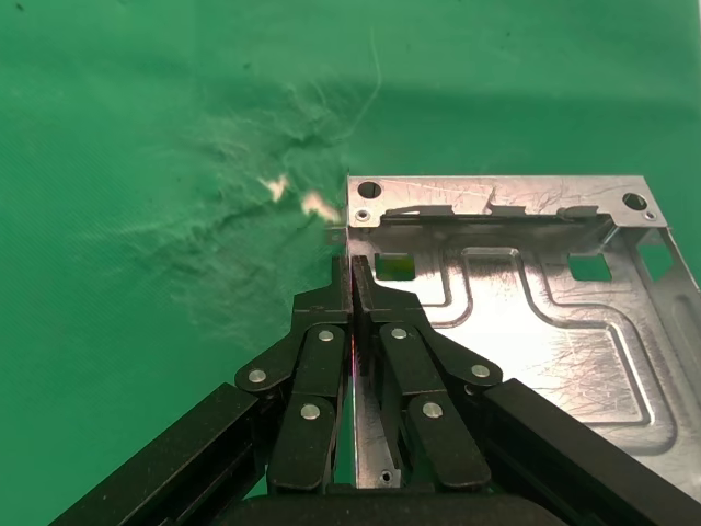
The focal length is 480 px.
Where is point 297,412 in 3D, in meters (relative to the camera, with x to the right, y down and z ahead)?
(-0.010, 0.028, 0.087)

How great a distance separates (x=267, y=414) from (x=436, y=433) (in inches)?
1.35

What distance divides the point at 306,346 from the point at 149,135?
0.12 m

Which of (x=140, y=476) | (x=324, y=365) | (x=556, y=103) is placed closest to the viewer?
(x=140, y=476)

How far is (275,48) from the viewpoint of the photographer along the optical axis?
0.19 meters

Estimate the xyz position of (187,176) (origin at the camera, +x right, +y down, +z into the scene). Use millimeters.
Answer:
(-64, -34, 185)

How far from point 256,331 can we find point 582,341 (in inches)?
4.64

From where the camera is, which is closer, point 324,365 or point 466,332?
point 324,365

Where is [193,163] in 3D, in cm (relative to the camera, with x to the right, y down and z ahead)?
(-6.2, -3.9, 18.6)

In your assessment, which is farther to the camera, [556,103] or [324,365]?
[556,103]

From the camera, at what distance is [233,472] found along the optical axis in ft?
0.29

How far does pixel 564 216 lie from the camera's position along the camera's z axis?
179 millimetres

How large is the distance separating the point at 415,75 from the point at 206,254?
11.5 cm

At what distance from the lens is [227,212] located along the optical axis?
185 millimetres

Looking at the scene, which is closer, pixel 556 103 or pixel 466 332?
pixel 466 332

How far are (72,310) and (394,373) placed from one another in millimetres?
137

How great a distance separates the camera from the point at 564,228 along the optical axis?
182 millimetres

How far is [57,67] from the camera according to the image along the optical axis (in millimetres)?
180

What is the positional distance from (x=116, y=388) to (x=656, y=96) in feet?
0.86

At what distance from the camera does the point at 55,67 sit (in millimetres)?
180

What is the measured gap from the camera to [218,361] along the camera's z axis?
0.18m

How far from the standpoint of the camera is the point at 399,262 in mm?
178

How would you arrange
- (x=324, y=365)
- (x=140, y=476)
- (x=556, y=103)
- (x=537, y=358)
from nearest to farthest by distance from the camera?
(x=140, y=476), (x=324, y=365), (x=537, y=358), (x=556, y=103)
